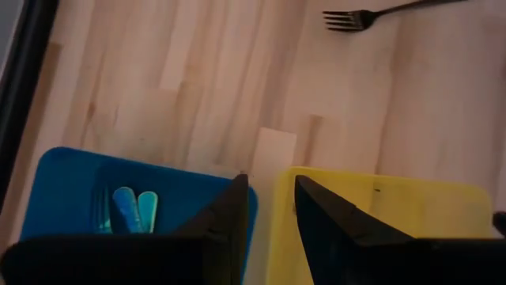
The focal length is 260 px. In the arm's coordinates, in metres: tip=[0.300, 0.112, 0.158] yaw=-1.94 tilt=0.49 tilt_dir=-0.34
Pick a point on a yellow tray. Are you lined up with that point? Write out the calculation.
Yellow tray: pixel (431, 209)
Where the gripper would land: (267, 184)
Gap right in the image ~ 0.182 m
Gap up in the image ~ -0.030 m
Image right, in the arm's axes = (cos(yaw), sin(yaw)) = (cos(-1.94), sin(-1.94)) = (-0.361, -0.933)
Image up, in the arm's axes = (-sin(yaw), cos(yaw)) = (0.933, -0.361)
Move = gap right * image right + gap up * image up = 0.182 * (-0.361, -0.933) + (-0.030) * (0.933, -0.361) = (-0.094, -0.159) m
Target = tip + move = (0.300, 0.112) + (-0.094, -0.159) = (0.206, -0.047) m
Length of the move = sqrt((-0.094)**2 + (-0.159)**2) = 0.185 m
Lined up (within 0.02 m)? 0.185 >= 0.02, so no
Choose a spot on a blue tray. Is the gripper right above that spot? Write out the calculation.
Blue tray: pixel (74, 170)
Where the gripper would land: (267, 184)
Gap right in the image ~ -0.189 m
Gap up in the image ~ 0.014 m
Image right, in the arm's axes = (cos(yaw), sin(yaw)) = (cos(-1.94), sin(-1.94)) = (-0.361, -0.933)
Image up, in the arm's axes = (-sin(yaw), cos(yaw)) = (0.933, -0.361)
Move = gap right * image right + gap up * image up = -0.189 * (-0.361, -0.933) + 0.014 * (0.933, -0.361) = (0.081, 0.171) m
Target = tip + move = (0.300, 0.112) + (0.081, 0.171) = (0.381, 0.283) m
Length of the move = sqrt(0.081**2 + 0.171**2) = 0.189 m
Lined up (within 0.02 m)? 0.189 >= 0.02, so no
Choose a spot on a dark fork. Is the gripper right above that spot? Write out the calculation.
Dark fork: pixel (353, 20)
Where the gripper would land: (267, 184)
Gap right in the image ~ 0.101 m
Gap up in the image ~ 0.184 m
Image right, in the arm's axes = (cos(yaw), sin(yaw)) = (cos(-1.94), sin(-1.94)) = (-0.361, -0.933)
Image up, in the arm's axes = (-sin(yaw), cos(yaw)) = (0.933, -0.361)
Move = gap right * image right + gap up * image up = 0.101 * (-0.361, -0.933) + 0.184 * (0.933, -0.361) = (0.135, -0.161) m
Target = tip + move = (0.300, 0.112) + (0.135, -0.161) = (0.435, -0.049) m
Length of the move = sqrt(0.135**2 + (-0.161)**2) = 0.210 m
Lined up (within 0.02 m)? 0.210 >= 0.02, so no
